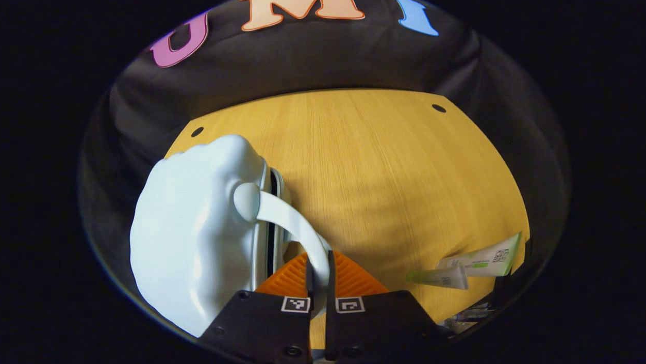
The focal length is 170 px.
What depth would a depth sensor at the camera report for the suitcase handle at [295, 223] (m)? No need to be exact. about 0.13 m
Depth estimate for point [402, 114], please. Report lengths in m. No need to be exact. about 0.38 m
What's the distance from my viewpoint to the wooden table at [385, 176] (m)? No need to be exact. about 0.26 m
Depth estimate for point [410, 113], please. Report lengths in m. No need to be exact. about 0.39 m
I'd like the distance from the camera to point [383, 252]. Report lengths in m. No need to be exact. about 0.19 m
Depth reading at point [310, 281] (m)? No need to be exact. about 0.09 m
